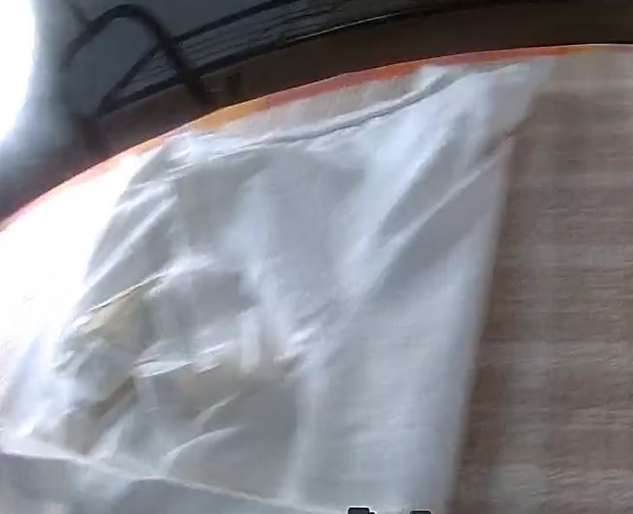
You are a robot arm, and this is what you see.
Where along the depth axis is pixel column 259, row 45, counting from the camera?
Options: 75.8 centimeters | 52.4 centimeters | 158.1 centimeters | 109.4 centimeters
75.8 centimeters
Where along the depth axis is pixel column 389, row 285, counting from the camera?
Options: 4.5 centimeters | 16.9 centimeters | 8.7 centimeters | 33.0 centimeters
16.9 centimeters
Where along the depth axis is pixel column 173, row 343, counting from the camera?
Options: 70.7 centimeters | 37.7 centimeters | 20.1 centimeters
20.1 centimeters
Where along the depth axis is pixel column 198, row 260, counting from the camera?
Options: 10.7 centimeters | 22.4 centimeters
22.4 centimeters
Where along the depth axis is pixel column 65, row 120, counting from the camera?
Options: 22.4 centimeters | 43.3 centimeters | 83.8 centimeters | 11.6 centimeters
83.8 centimeters
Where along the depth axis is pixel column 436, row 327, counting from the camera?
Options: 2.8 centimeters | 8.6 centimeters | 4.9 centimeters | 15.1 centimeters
15.1 centimeters
